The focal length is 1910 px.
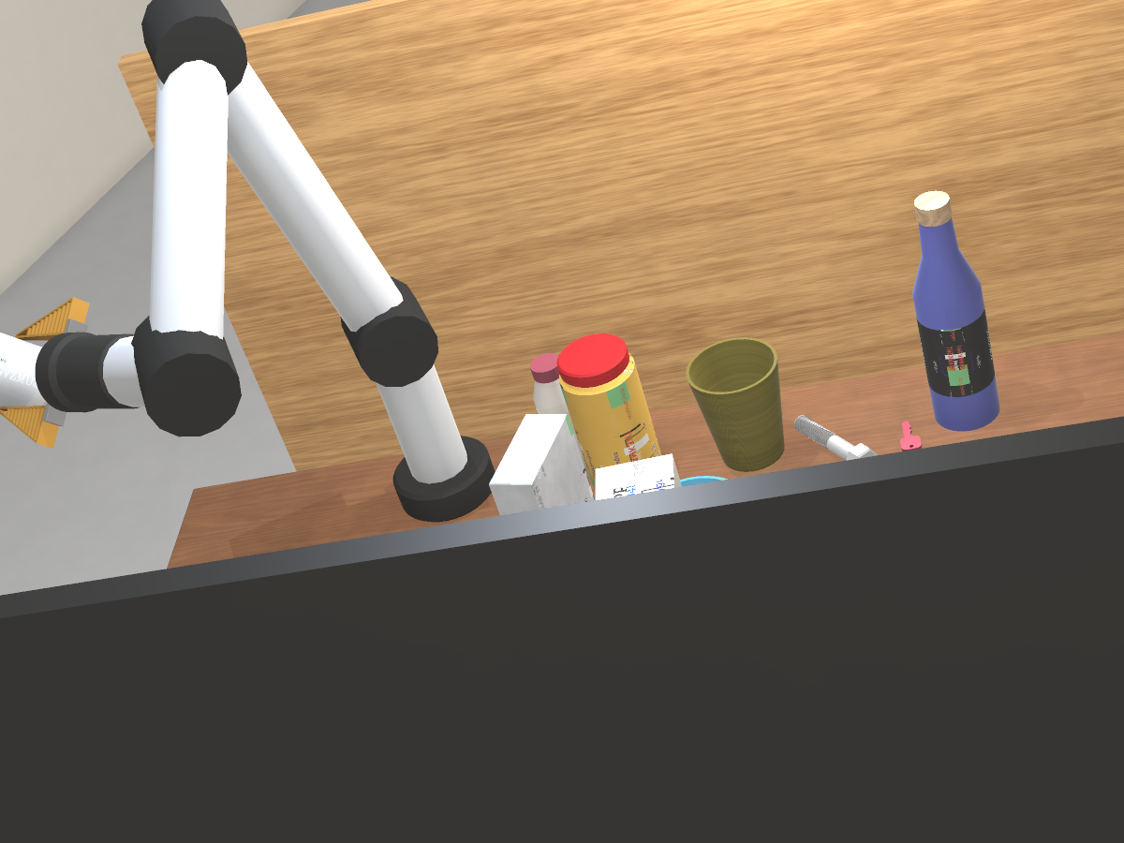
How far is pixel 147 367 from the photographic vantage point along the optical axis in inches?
57.11

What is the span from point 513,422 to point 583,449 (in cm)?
49.4

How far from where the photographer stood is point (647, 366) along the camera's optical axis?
86.79 inches

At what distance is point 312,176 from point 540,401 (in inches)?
12.57

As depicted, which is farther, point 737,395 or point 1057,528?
point 737,395

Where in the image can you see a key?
(909, 438)

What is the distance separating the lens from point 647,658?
1039 millimetres

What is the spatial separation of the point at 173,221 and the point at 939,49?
2.777ft

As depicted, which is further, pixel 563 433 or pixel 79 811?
pixel 563 433

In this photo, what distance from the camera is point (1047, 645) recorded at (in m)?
1.015

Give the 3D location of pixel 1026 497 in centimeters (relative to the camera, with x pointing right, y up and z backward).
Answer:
(23.2, -3.8, -95.4)

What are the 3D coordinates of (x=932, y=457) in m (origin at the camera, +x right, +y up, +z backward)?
(0.185, -0.018, -0.957)

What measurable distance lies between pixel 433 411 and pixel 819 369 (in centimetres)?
58.0

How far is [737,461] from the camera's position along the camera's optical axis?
1.773 m

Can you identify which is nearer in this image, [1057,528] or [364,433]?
[1057,528]

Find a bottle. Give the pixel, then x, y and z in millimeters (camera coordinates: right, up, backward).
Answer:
(952, 323), at (341, 86, -1673)

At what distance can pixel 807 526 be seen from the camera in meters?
0.975

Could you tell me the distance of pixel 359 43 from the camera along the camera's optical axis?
1.976 meters

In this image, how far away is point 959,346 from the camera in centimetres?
168.7
